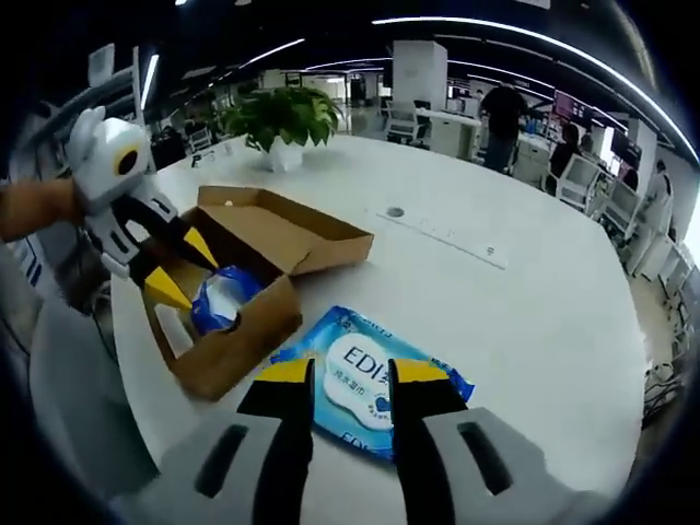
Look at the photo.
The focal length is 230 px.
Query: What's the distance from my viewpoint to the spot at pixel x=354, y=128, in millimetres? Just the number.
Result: 4718
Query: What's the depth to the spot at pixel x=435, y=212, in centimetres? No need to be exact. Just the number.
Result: 48
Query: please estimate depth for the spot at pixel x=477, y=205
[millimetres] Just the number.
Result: 513
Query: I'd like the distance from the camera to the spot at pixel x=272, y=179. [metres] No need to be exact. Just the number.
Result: 0.66
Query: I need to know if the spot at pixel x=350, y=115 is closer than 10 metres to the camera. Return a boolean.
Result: True
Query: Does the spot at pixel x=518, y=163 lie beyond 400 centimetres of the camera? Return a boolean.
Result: False
